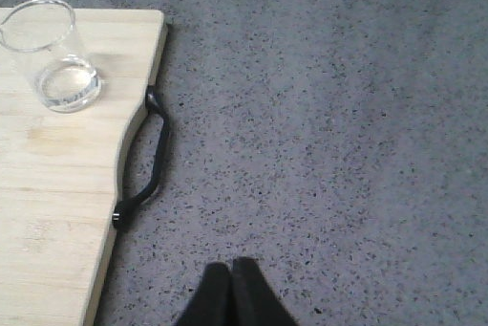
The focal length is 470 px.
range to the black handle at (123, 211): 28.6cm
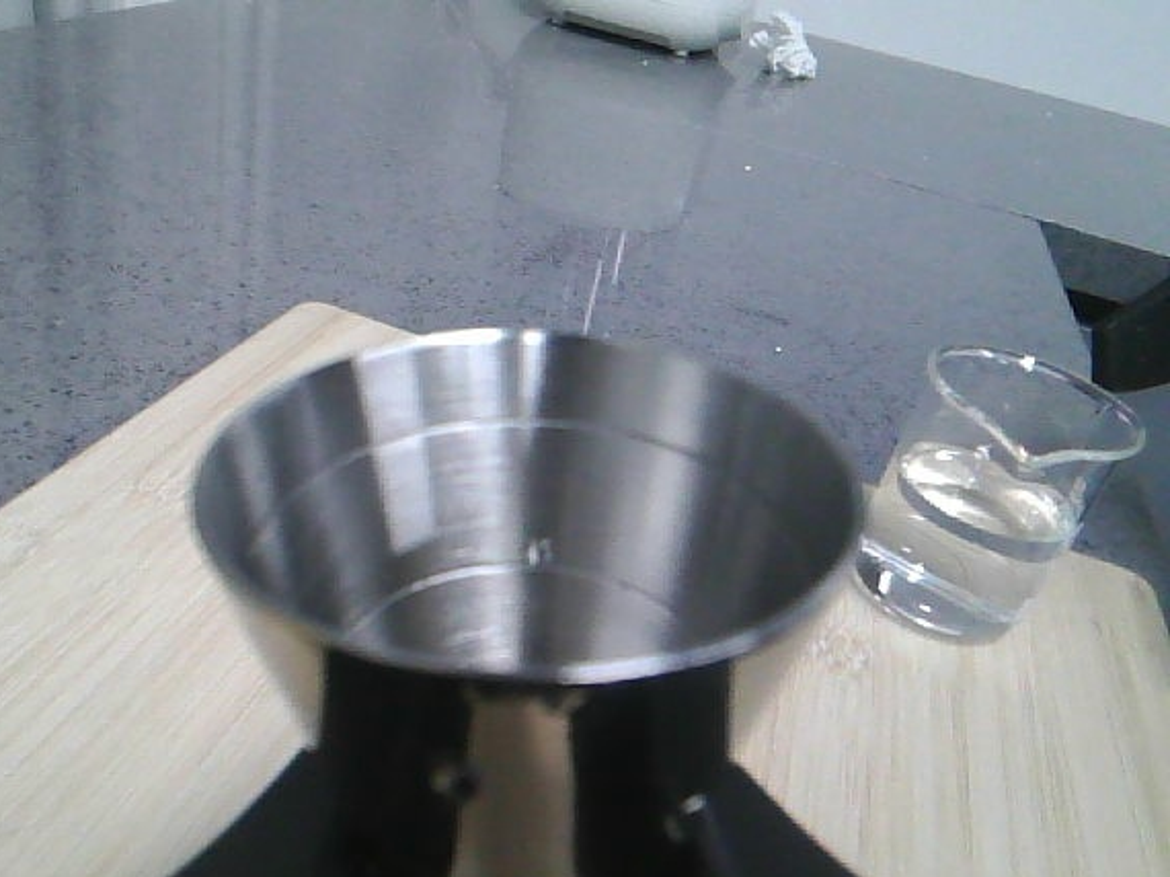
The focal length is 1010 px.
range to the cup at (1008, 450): 24.7cm
